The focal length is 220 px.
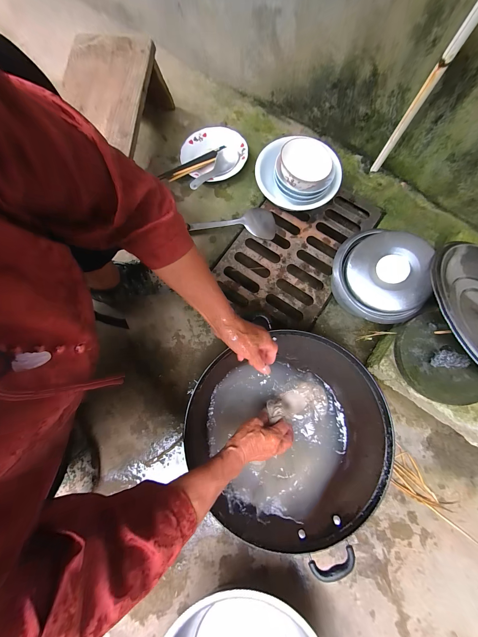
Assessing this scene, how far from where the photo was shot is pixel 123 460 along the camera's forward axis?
0.518 m

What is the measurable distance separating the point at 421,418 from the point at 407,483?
0.468 ft

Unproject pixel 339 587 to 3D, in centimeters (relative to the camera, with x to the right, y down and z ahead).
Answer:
(20.8, 55.7, 46.3)

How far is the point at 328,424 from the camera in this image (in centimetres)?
49.7

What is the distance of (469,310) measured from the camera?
1.564 ft

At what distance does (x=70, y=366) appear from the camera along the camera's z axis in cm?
24.2

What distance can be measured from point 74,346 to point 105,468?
1.396 ft

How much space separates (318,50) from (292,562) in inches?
44.80

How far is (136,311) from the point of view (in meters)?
0.581

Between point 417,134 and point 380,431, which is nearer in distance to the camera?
point 380,431

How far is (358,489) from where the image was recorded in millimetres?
431

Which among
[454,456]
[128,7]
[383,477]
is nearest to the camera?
[383,477]

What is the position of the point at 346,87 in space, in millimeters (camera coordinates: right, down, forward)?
(260, -561, 543)

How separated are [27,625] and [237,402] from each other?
0.371 metres

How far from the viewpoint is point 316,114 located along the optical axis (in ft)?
2.057

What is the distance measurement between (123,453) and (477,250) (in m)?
0.919

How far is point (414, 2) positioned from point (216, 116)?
0.492 meters

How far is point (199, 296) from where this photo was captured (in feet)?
1.089

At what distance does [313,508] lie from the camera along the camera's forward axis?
44.3cm

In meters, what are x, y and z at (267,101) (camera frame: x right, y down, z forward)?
(0.085, -0.660, 0.682)

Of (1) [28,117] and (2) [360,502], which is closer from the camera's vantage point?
(1) [28,117]

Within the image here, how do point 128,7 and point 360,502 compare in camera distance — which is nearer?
point 360,502

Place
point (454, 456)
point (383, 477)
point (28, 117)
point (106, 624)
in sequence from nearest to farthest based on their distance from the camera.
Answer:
point (28, 117) < point (106, 624) < point (383, 477) < point (454, 456)
